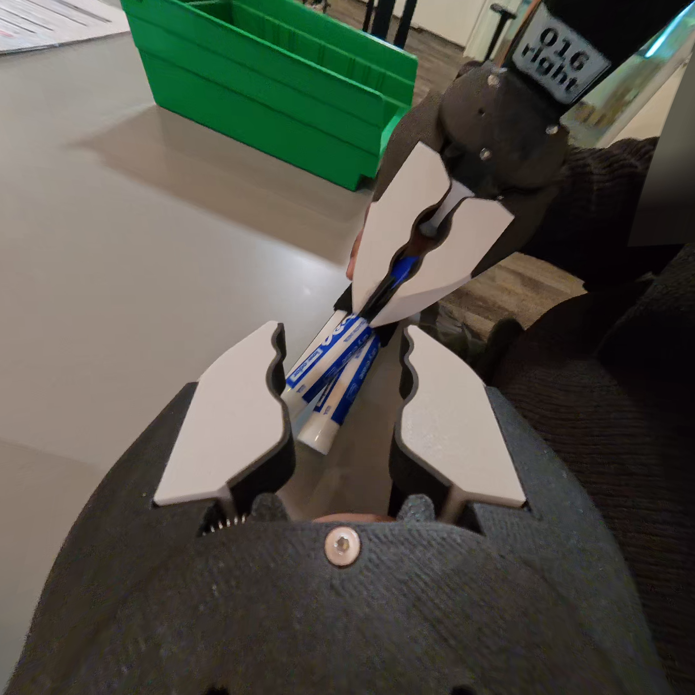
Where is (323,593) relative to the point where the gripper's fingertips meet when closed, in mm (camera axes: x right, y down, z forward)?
(-2, 47, -100)

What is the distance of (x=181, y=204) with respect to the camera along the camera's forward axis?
10.80 inches

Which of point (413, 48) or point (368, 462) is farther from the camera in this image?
point (413, 48)

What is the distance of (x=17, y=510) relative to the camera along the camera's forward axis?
0.445 ft

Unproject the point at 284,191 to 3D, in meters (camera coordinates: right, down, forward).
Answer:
(-0.071, -0.176, 0.328)

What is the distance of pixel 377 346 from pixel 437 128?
11.9 centimetres

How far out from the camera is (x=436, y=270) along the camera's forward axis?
0.145m

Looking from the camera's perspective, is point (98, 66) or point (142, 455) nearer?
point (142, 455)

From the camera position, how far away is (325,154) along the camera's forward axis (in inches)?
13.17

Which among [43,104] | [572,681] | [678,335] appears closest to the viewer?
[572,681]

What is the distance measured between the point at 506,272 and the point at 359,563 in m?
1.936

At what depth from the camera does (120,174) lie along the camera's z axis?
27.5cm

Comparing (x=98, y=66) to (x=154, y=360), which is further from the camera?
(x=98, y=66)

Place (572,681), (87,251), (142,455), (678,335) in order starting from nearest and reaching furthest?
(572,681) → (142,455) → (678,335) → (87,251)

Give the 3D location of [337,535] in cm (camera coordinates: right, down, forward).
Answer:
(-0.2, 3.4, 5.2)

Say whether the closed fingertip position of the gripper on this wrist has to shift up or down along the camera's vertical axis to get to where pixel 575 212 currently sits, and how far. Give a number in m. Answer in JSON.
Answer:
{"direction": "up", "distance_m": 0.115}

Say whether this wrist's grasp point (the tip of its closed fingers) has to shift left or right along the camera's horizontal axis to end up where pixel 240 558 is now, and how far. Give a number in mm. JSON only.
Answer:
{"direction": "left", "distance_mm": 16}

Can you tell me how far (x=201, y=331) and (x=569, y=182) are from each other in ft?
1.085

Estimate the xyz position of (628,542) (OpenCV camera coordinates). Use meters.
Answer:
(0.137, 0.095, 0.143)

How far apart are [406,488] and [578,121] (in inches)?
223.48

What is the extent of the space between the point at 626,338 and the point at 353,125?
0.307 m

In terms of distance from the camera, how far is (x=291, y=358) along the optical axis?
21.5 cm

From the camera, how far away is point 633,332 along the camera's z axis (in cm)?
20.5

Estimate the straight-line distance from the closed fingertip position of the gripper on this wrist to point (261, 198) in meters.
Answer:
0.241

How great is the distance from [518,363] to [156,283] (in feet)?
0.981

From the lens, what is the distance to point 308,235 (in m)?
0.297

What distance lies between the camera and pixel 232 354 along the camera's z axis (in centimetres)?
10.5
